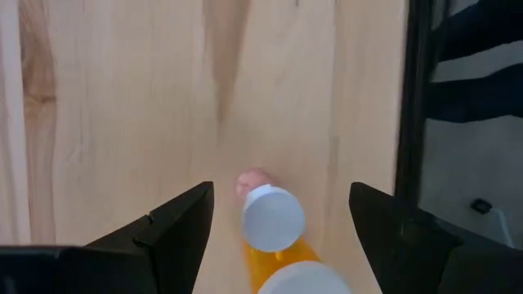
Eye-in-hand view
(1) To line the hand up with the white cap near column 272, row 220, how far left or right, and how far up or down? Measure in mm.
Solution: left 7, down 3
